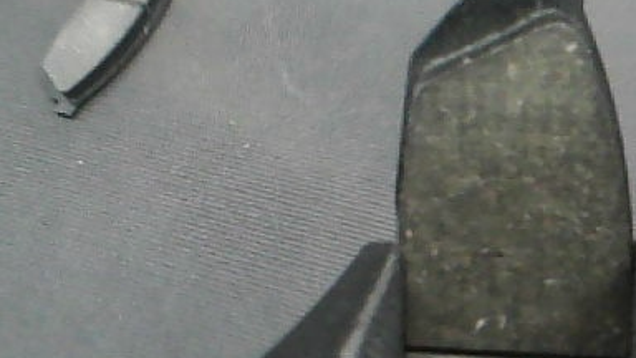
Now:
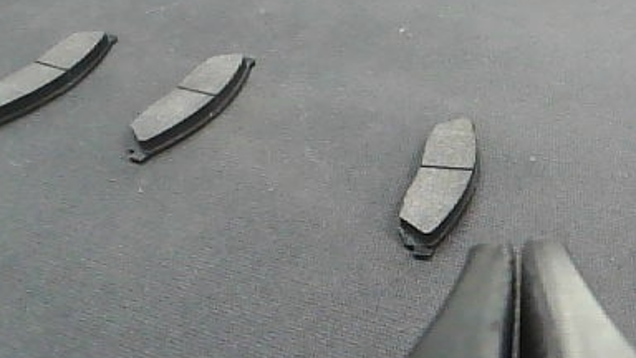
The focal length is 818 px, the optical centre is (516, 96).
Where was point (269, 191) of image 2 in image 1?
[246, 149]
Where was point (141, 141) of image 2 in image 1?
[64, 92]
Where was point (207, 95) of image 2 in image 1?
[134, 5]
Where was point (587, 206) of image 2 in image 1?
out of view
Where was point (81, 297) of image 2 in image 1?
[41, 339]
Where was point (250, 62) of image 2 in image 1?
out of view
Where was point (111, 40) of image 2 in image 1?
out of view
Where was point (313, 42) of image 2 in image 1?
out of view
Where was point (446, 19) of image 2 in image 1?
out of view
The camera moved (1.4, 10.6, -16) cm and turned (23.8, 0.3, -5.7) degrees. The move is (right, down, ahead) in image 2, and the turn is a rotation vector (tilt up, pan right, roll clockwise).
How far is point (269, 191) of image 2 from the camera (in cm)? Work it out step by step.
Same point in image 1: (246, 149)
Lens distortion: small
Without the rotation = (246, 149) rotated by (-23.8, -0.3, 5.7) degrees = (187, 489)
Parallax in y = 489 − 191 = 298 px
Pixels from centre = 489 − 96 = 393 px
Depth = (focal length × move down − pixels from centre × move ahead) ÷ parallax = (818 × 10.6 − 393 × (-16)) ÷ 298 = (8670.8 − (-6288)) ÷ 298 = 14958.8 ÷ 298 = 50.2 cm
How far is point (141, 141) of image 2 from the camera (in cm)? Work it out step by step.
Same point in image 1: (64, 92)
Lens distortion: small
Without the rotation = (64, 92) rotated by (-23.8, -0.3, 5.7) degrees = (8, 400)
Parallax in y = 400 − 141 = 259 px
Pixels from centre = 400 − 96 = 304 px
Depth = (focal length × move down − pixels from centre × move ahead) ÷ parallax = (818 × 10.6 − 304 × (-16)) ÷ 259 = (8670.8 − (-4864)) ÷ 259 = 13534.8 ÷ 259 = 52.3 cm
